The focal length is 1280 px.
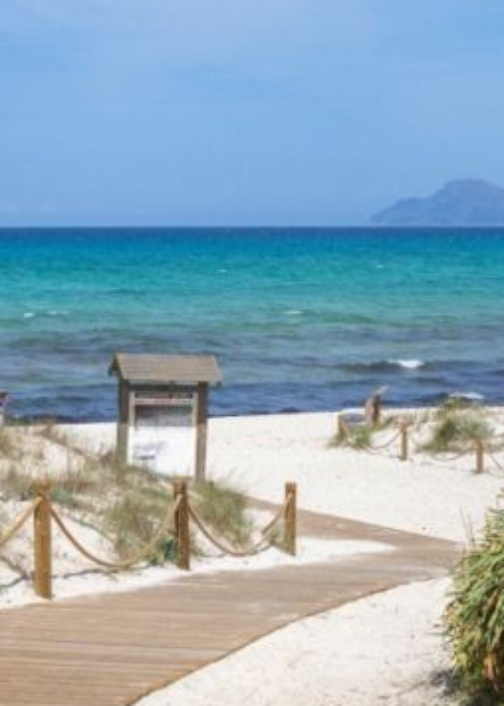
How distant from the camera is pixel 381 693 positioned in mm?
9117

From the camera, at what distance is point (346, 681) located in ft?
31.4

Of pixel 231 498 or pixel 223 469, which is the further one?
pixel 223 469

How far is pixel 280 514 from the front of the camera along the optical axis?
1549cm

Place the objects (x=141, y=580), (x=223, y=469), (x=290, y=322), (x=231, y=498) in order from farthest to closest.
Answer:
(x=290, y=322) > (x=223, y=469) > (x=231, y=498) > (x=141, y=580)

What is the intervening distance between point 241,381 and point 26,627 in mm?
32758

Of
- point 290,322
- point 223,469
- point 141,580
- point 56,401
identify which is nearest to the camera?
point 141,580

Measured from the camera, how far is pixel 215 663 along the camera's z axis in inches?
378

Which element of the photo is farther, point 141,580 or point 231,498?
point 231,498

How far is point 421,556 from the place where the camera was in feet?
51.0

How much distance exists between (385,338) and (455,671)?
46440 millimetres

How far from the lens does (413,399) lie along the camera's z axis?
39.3 m

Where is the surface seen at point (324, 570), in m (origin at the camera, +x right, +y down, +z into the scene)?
(0.79, 2.38, 13.98)

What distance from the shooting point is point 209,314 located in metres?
64.6

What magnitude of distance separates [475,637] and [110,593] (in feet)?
16.8

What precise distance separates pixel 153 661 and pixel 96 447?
9.52 m

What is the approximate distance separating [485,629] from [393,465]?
1871cm

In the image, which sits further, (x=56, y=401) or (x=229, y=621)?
(x=56, y=401)

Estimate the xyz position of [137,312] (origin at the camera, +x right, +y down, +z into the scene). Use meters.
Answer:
(-5.76, -2.02, 64.67)

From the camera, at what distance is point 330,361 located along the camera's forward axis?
156ft

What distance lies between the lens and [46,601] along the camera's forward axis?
11.1 metres

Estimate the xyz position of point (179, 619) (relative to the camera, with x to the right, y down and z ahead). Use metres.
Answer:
(-0.61, 2.27, 10.80)

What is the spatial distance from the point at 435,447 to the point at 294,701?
1882 cm
